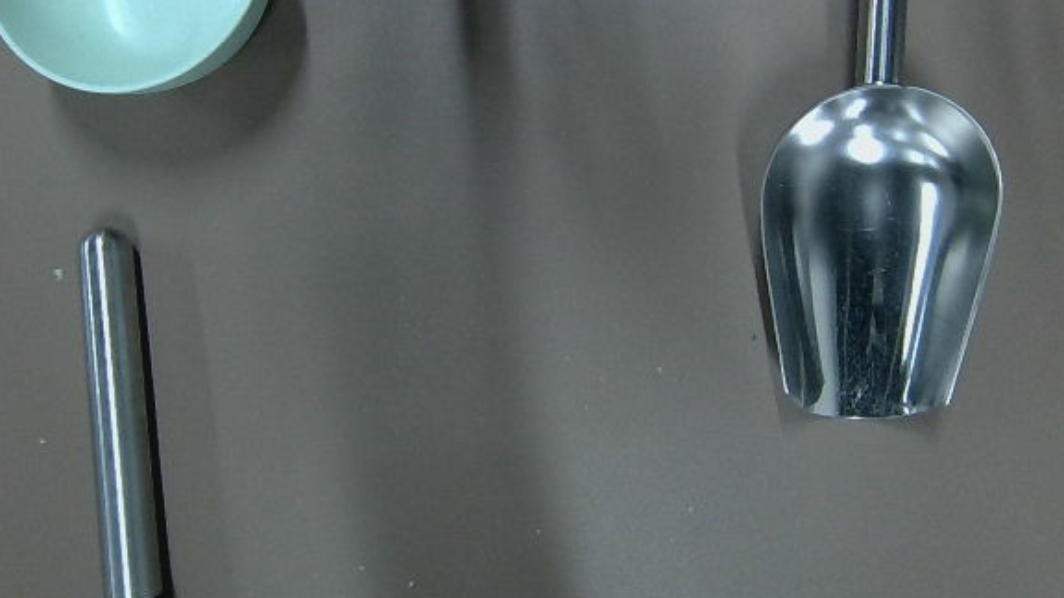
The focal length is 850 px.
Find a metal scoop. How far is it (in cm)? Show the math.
Pixel: (880, 209)
Opposite edges: (800, 121), (997, 170)
Size in the image = sqrt((997 - 800)**2 + (170 - 121)**2) = 203 px
Real size ~ 8.0 cm
Depth = focal length * real size / size in the image = 850 * 8.0 / 203 = 33.5 cm
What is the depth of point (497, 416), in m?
0.398
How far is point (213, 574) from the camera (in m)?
0.403
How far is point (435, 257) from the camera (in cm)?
40.7
